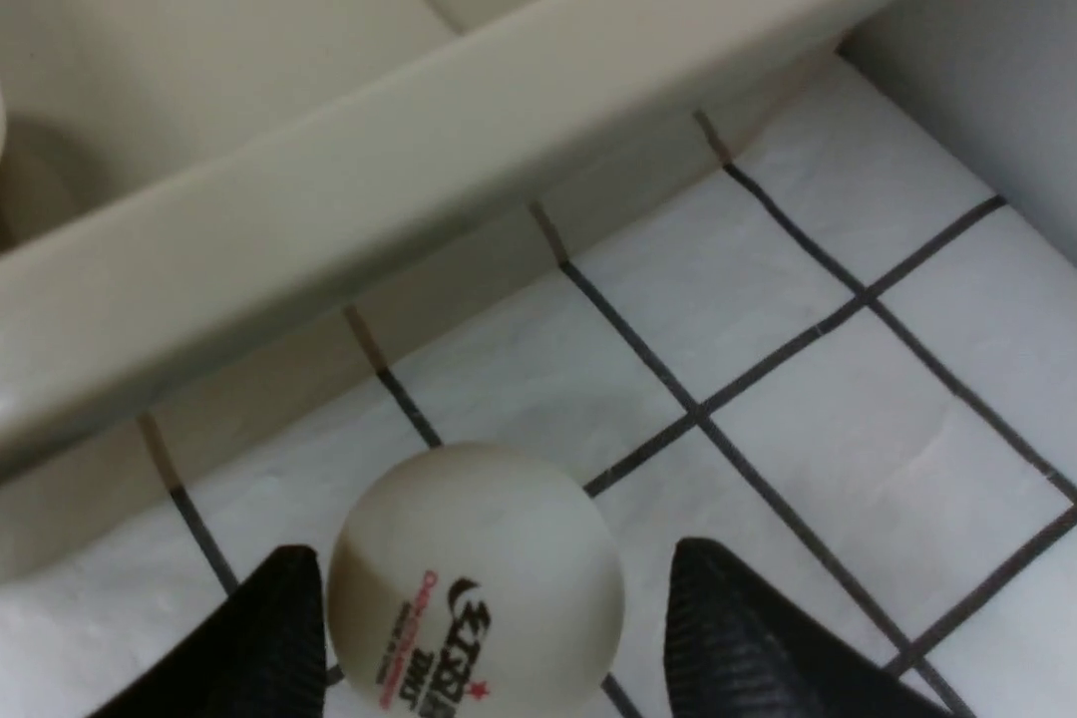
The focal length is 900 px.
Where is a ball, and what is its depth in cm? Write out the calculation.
Pixel: (473, 591)
Edge pixels: (328, 580), (622, 580)
Size in pixels = 622 − 328 = 294 px
Physical size ≈ 3.6 cm
Distance from the camera = focal length × physical size ÷ size in pixels = 900 × 3.6 ÷ 294 = 11.0 cm
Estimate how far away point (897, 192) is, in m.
0.169
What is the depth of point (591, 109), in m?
0.069
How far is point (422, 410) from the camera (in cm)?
15.1
